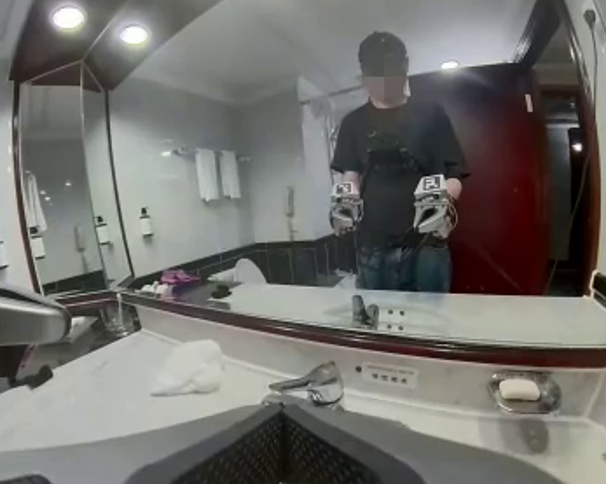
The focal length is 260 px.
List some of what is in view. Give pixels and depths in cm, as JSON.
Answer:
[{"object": "faucet", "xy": [309, 383], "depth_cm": 34.6}]

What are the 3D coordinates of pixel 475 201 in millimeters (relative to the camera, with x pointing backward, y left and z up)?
(-1368, -979, 241)

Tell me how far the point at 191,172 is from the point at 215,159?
208mm

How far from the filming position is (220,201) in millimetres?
1880

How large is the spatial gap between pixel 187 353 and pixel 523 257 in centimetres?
174.7

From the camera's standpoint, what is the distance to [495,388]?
0.299m

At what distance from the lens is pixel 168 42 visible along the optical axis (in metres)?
1.181

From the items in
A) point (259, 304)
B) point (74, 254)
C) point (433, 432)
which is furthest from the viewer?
point (74, 254)

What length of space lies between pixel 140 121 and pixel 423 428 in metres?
1.832

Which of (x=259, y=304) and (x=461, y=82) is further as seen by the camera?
(x=461, y=82)

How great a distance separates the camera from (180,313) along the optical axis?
0.670 meters

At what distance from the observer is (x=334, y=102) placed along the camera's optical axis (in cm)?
188.3

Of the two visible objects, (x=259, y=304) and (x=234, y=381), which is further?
(x=259, y=304)

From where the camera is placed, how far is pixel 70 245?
1344 mm

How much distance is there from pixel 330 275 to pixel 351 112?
1.484 m

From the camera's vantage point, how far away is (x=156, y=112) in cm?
143.8

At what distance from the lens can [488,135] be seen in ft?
4.221

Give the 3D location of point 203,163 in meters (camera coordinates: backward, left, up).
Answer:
(-1.700, 0.668, 0.543)
